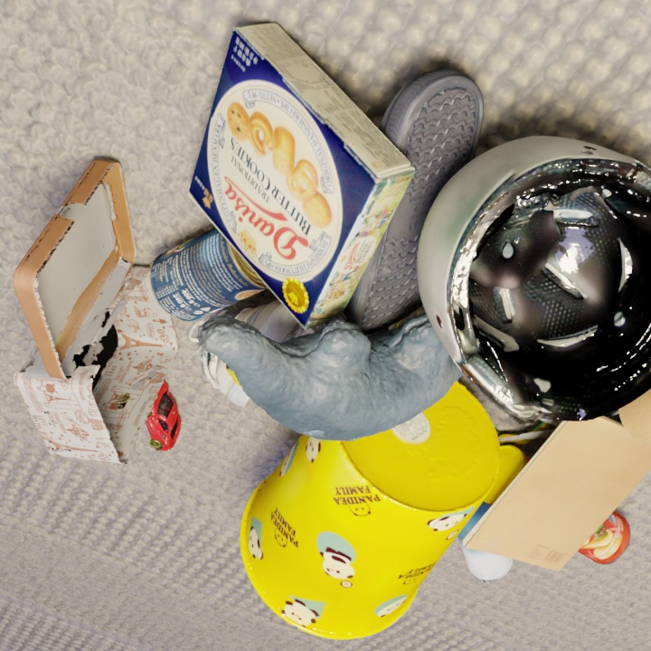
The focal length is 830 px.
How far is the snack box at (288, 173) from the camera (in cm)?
68.7
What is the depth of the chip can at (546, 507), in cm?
99.5
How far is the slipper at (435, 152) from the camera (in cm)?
72.5
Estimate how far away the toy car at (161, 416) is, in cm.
100.3
